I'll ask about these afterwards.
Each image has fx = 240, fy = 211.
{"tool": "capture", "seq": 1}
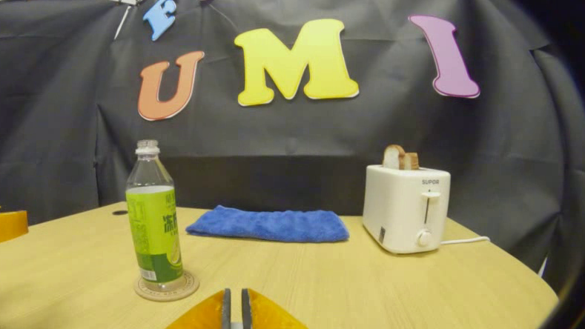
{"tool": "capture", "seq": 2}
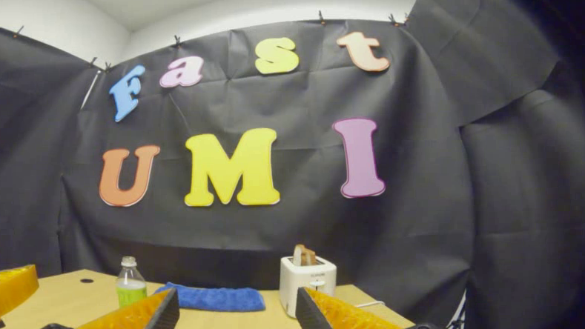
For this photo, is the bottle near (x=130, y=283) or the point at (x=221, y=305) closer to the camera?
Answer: the bottle near (x=130, y=283)
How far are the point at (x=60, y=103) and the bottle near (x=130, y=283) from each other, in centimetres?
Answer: 139.9 cm
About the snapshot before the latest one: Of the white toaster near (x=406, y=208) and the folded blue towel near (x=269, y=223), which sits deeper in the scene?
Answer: the folded blue towel
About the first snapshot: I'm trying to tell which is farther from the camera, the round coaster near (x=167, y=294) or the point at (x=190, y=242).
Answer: the point at (x=190, y=242)
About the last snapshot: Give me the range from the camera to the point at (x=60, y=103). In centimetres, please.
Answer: 84.9 cm
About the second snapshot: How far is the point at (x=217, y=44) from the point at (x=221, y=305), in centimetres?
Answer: 144.2 cm
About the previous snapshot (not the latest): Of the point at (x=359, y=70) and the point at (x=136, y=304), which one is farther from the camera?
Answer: the point at (x=359, y=70)
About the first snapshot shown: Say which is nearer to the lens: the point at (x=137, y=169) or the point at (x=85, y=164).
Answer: the point at (x=137, y=169)
